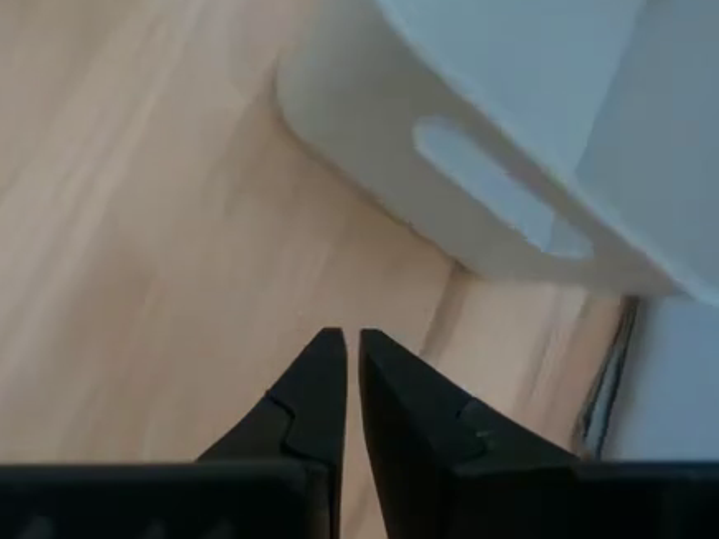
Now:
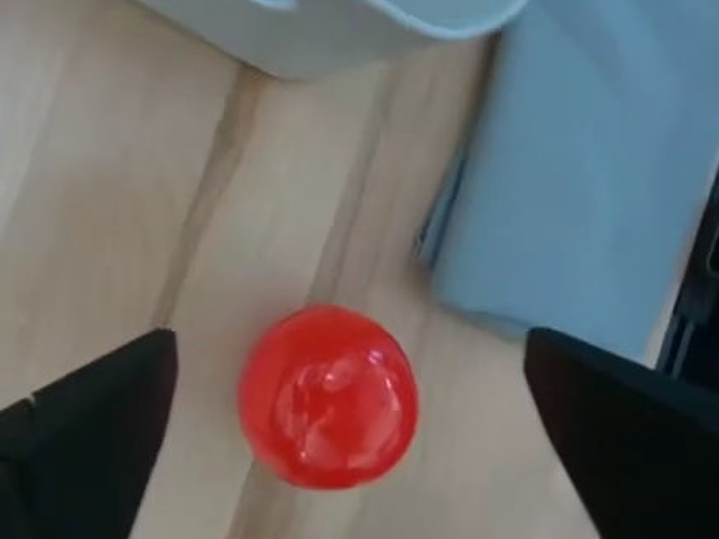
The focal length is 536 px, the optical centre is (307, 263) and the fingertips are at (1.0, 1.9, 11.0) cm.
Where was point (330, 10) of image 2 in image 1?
[615, 266]
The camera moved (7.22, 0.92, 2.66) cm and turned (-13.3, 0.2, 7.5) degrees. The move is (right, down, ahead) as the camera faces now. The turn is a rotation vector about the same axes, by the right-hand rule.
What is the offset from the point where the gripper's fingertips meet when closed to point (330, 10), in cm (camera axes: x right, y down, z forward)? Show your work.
Match in image 1: (615, 266)
Lens distortion: small
With the camera's turn undone = (615, 266) rotated by (13.3, -0.2, -7.5) degrees = (613, 98)
Shift in x = 613 - 330 = 283 px
Pixels from centre = 613 - 307 = 306 px
Depth = (focal length * move right - pixels from centre * move ahead) / shift = (536 * 7.22 - 306 * 2.66) / 283 = (3869.92 - 813.96) / 283 = 3055.96 / 283 = 10.8 cm
Right of the camera = (x - centre x) * depth / focal length = (330 - 307) * 10.8 / 536 = 0.5 cm
Down from the camera = (y - centre y) * depth / focal length = (10 - 263) * 10.8 / 536 = -5.1 cm
Offset = (right, down, depth) - fingertips = (0.5, -5.1, 10.8) - (1.0, 1.9, 11.0) = (-0.5, -7.0, -0.2) cm
Between the fingers? no
